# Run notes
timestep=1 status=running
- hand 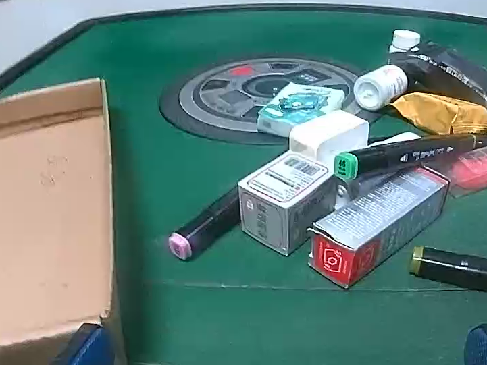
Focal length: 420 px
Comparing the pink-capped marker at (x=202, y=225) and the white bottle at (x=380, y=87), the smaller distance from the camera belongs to the pink-capped marker.
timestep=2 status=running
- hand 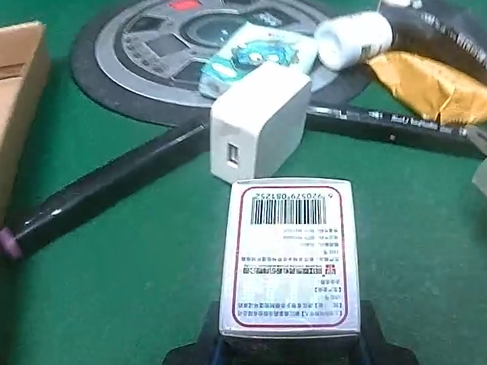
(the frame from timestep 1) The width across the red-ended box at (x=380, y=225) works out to 35 mm.
